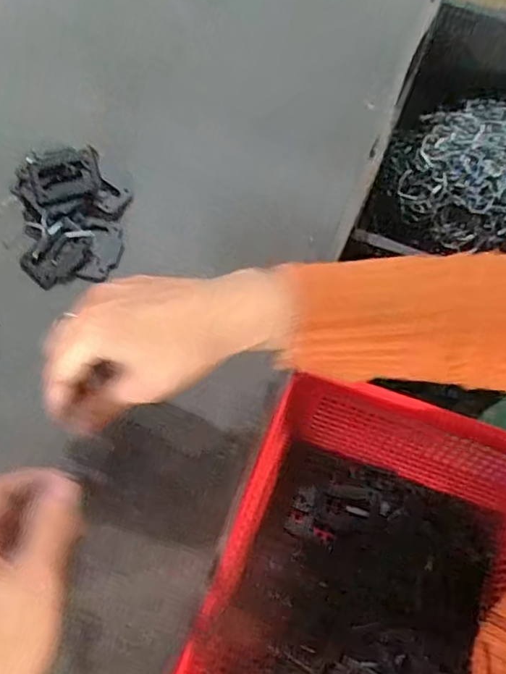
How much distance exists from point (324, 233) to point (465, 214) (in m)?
0.174

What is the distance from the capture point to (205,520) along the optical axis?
34.7 cm

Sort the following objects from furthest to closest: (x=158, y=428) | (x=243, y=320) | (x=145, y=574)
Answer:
(x=158, y=428), (x=145, y=574), (x=243, y=320)

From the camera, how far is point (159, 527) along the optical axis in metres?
0.340

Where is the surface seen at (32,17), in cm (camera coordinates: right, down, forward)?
(-20.7, -28.6, 54.4)

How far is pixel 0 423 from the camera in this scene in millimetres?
361

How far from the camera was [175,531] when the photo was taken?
34.1 cm

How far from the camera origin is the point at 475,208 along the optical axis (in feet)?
1.996

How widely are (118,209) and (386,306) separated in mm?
240

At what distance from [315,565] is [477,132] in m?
0.463

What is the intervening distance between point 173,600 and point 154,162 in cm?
35.4

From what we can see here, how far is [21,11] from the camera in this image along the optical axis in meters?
0.545

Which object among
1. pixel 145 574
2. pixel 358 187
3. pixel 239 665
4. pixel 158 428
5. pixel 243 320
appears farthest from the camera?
pixel 358 187

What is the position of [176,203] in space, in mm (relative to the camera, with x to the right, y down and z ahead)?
(-71, -112, 510)

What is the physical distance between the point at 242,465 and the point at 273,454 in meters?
0.048

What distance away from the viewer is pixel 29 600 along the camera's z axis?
221mm

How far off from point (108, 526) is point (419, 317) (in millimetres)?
222

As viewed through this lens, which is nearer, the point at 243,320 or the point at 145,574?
the point at 243,320

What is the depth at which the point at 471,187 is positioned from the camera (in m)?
0.605

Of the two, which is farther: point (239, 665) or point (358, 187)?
point (358, 187)

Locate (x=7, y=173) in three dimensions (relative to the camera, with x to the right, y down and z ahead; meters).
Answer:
(-0.198, -0.126, 0.449)

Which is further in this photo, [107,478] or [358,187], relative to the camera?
[358,187]

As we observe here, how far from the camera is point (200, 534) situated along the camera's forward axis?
0.343 meters
